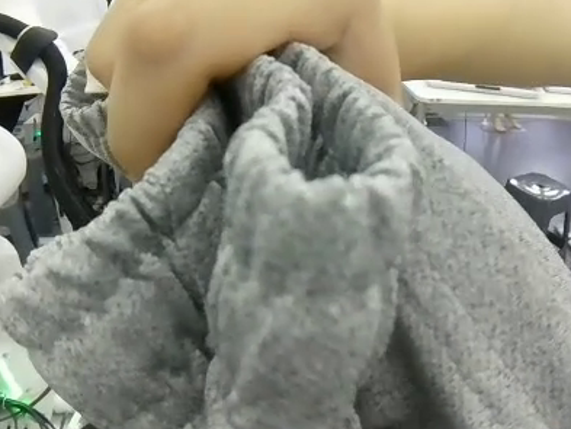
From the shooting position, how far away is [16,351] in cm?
70.2

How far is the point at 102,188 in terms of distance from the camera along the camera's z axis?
275.3 centimetres

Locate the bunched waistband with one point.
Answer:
[337,307]

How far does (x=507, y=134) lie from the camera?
377.0 centimetres

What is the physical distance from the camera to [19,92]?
206.1 cm

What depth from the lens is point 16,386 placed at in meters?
0.703

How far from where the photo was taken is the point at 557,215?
2.066 m

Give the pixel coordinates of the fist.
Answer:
(237,16)
